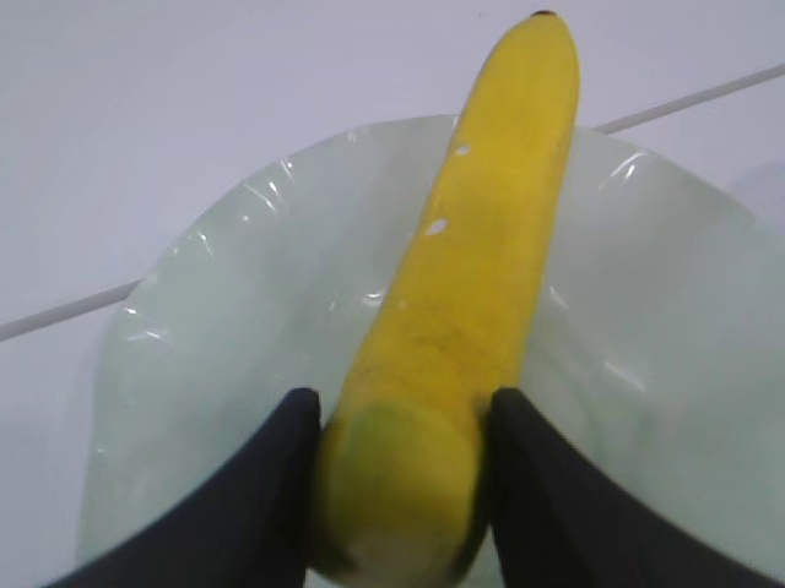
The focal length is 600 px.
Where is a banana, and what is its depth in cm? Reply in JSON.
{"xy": [399, 521], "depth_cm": 8.9}
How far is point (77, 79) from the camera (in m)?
0.336
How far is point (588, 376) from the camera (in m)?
0.225
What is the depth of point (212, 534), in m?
0.072
